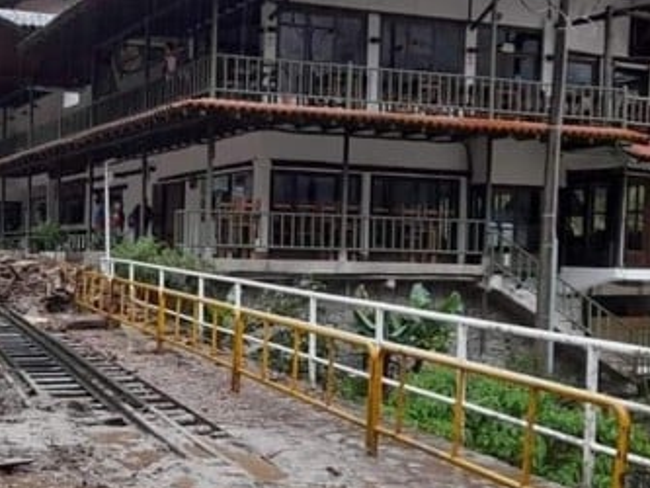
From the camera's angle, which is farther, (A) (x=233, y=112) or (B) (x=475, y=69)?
(B) (x=475, y=69)

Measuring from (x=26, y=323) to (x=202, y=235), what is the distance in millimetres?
6051

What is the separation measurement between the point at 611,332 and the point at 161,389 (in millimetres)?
15874

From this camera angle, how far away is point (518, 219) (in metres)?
25.0

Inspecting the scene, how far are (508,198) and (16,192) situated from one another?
23627mm

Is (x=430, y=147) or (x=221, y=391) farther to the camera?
(x=430, y=147)

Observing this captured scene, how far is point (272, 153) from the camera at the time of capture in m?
22.1

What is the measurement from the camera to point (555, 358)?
22386 millimetres

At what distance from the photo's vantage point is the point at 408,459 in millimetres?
7862

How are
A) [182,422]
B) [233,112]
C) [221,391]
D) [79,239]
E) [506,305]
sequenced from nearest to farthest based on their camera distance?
1. [182,422]
2. [221,391]
3. [233,112]
4. [506,305]
5. [79,239]

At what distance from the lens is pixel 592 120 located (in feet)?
76.1

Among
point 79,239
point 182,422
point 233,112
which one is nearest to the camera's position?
point 182,422

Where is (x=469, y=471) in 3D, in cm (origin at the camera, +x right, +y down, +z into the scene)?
(93, 147, 714)

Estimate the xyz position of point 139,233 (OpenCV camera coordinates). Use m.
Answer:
(-4.77, -0.28, 27.90)

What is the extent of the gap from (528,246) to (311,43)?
703 cm

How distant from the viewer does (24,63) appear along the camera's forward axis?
101 ft

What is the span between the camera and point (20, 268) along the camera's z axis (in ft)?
65.1

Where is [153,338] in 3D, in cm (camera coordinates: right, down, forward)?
(-236, 130, 1495)

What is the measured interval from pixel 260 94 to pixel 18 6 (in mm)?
20295

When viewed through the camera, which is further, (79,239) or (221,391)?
(79,239)

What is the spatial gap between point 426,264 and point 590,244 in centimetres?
527

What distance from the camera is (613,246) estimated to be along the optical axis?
25039 millimetres

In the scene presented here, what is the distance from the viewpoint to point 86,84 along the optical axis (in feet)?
104
